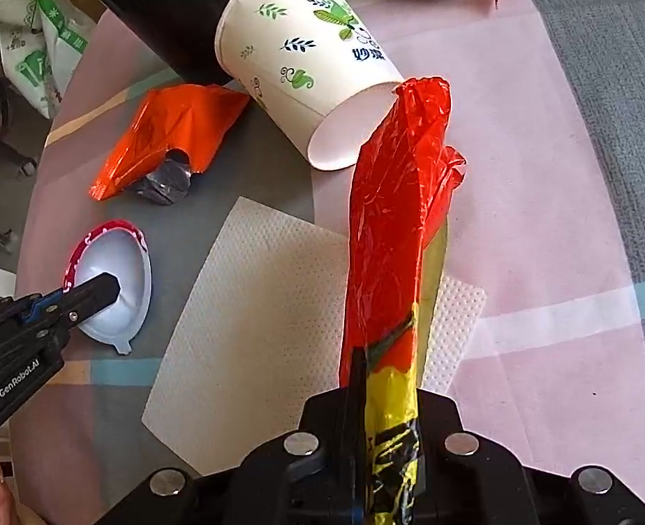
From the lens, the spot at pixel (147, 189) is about 23.1 cm away.
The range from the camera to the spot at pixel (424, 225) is 9.1 cm.
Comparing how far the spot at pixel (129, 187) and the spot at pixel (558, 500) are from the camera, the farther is the spot at pixel (129, 187).
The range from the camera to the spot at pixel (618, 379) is 12.9 cm.
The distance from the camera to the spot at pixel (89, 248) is 21.0 cm.
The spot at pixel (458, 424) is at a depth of 8.5 cm.
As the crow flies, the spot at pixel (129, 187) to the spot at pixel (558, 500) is 24.1 cm.
